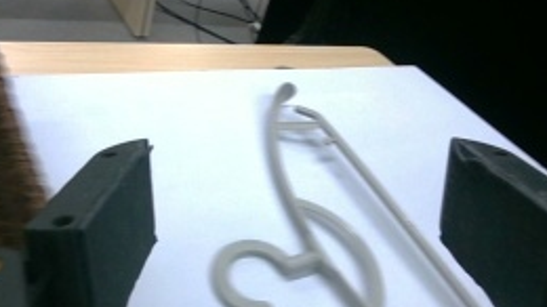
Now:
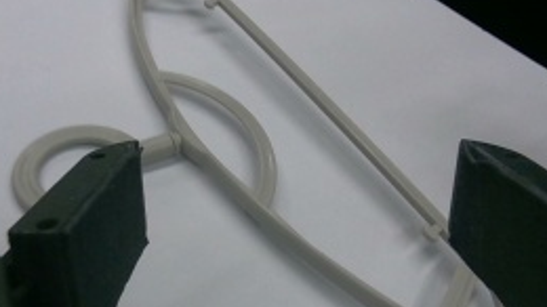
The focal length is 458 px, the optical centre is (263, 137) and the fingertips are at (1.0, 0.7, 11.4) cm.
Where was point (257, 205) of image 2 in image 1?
out of view
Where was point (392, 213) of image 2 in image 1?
out of view
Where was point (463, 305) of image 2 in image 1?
out of view
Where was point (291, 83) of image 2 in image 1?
[388, 210]
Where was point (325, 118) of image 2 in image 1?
[414, 243]
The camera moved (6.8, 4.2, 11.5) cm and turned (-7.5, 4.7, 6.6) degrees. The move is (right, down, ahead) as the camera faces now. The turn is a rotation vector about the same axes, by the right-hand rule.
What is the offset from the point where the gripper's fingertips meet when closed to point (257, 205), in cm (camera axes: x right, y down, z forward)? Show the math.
In image 1: out of view, so can't triangulate
Depth by eye ≈ 24.6 cm
Right of the camera = (x - centre x) · depth / focal length = (257 - 263) · 24.6 / 458 = -0.3 cm
Down from the camera = (y - centre y) · depth / focal length = (205 - 137) · 24.6 / 458 = 3.7 cm
Offset = (right, down, depth) - fingertips = (-0.3, 3.7, 24.6) - (1.0, 0.7, 11.4) = (-1.3, 3.0, 13.2) cm
If I closed now, would that point be between the fingertips? no
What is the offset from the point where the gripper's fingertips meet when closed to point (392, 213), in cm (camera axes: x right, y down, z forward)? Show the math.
In image 1: out of view, so can't triangulate
Depth by eye ≈ 28.4 cm
Right of the camera = (x - centre x) · depth / focal length = (392 - 263) · 28.4 / 458 = 8.0 cm
Down from the camera = (y - centre y) · depth / focal length = (213 - 137) · 28.4 / 458 = 4.7 cm
Offset = (right, down, depth) - fingertips = (8.0, 4.7, 28.4) - (1.0, 0.7, 11.4) = (7.0, 4.0, 17.0) cm
If I closed now, would that point be between the fingertips? no
